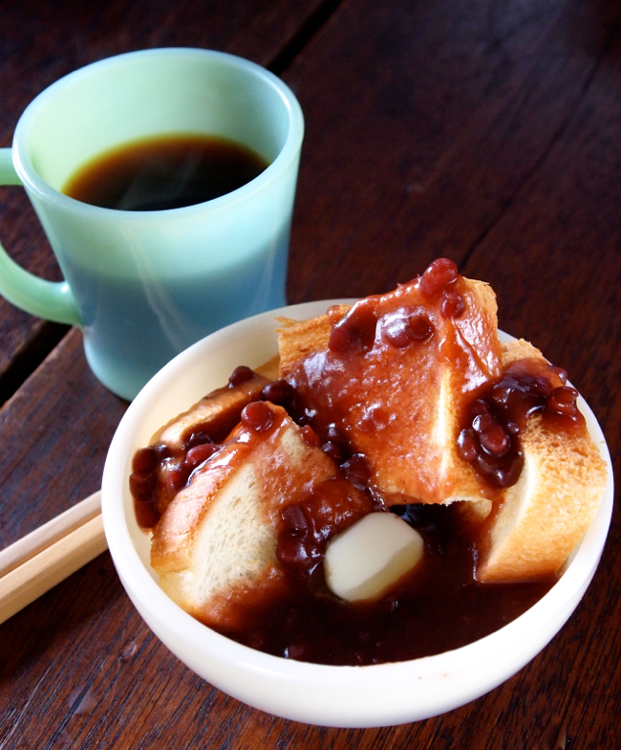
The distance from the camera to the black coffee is 38 cm.
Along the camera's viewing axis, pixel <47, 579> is 33 cm out.
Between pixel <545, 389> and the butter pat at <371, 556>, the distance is 6 cm.
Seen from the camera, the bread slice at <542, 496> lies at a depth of 28 cm.
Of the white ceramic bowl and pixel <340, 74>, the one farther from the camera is pixel <340, 74>.
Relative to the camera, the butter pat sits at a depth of 30 cm.
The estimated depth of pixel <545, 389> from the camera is 29 cm.
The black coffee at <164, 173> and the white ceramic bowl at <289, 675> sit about 18 cm from each other.
